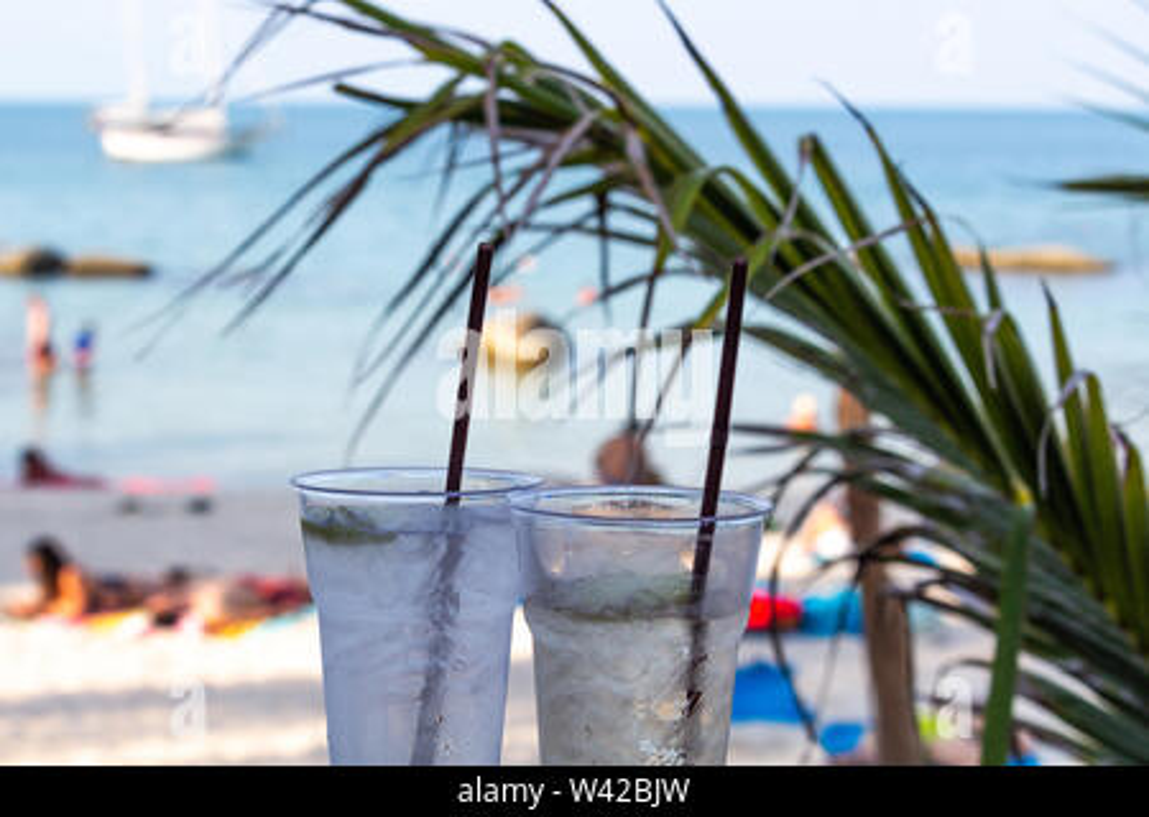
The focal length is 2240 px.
Query: Estimate the distance between the camera and the plastic cup seen at (412, 611). Tell me briefly.
Result: 0.832 metres.
Query: The plastic cup seen at (412, 611) from the black straw seen at (711, 499), distance? Tell me briefly.
Result: About 0.119 metres apart.
Query: distance from camera to the black straw seen at (711, 499)? Answer in a sentence.
Result: I'd estimate 0.821 metres.
Query: Pixel (1106, 529) and pixel (427, 529): which is further from the camera? Tell me briefly.
Result: Pixel (1106, 529).
Query: Check: pixel (603, 626) nearer than 0.35 metres to camera? (Y/N)
Result: N.
Query: Range to pixel (366, 534)? Tell me briefly.
Result: Somewhere near 0.830 metres.
